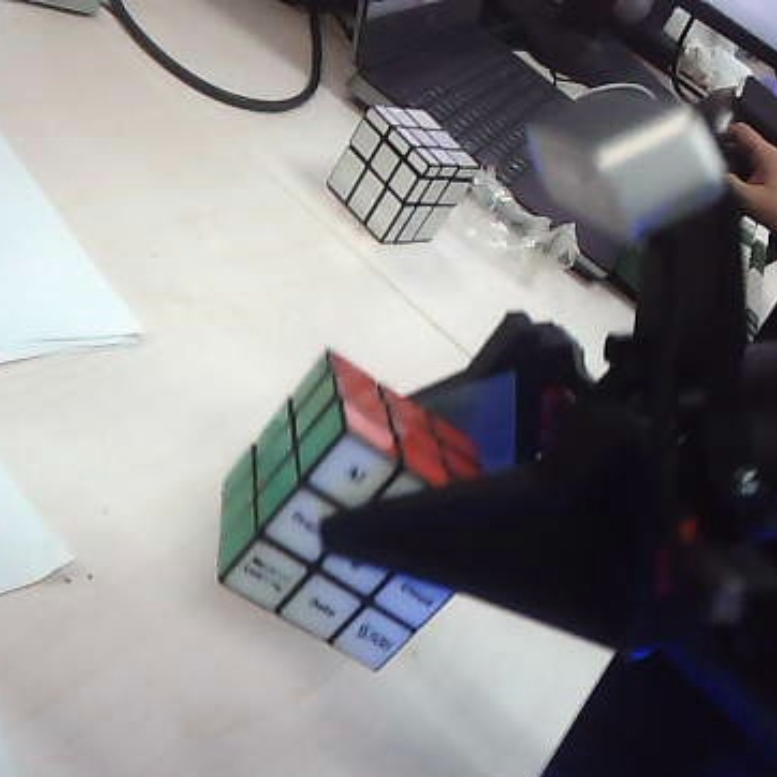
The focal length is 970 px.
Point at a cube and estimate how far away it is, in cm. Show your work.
Pixel: (400, 177)
Edge pixels: (357, 130), (445, 218)
Size in pixels = sqrt((445 - 357)^2 + (218 - 130)^2) = 124 px
Physical size ≈ 7.7 cm
Distance = focal length * physical size / size in pixels = 970 * 7.7 / 124 = 60.2 cm
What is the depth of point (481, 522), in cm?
24.7
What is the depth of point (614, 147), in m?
0.225
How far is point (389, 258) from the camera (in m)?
0.595
